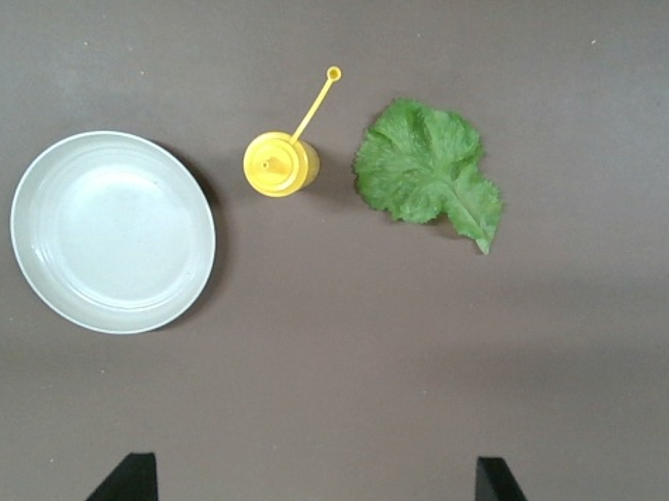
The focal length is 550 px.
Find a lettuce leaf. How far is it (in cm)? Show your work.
Pixel: (420, 152)
Endpoints: (362, 143), (500, 195)
Apparent size = sqrt((500 - 362)^2 + (195 - 143)^2) = 147 px
Physical size ≈ 14.5 cm
Depth = focal length * physical size / apparent size = 550 * 14.5 / 147 = 54.3 cm
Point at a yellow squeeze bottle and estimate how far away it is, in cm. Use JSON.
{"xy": [279, 162], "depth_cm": 38.8}
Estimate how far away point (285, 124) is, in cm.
53.1
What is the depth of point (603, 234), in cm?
55.1
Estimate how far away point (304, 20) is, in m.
0.51
